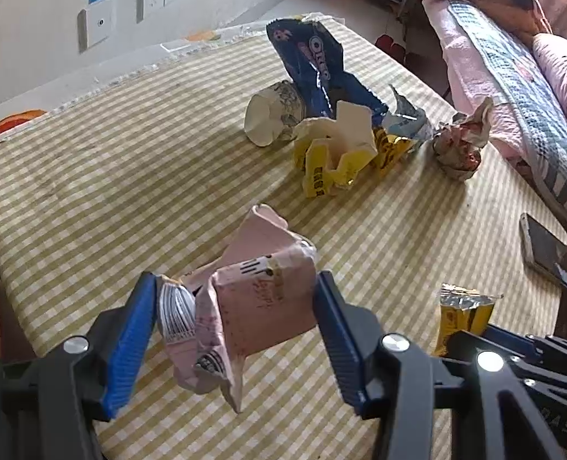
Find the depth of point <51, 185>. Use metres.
0.196
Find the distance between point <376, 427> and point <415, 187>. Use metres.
0.216
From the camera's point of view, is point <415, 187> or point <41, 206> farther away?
point <415, 187>
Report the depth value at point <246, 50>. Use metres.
0.344
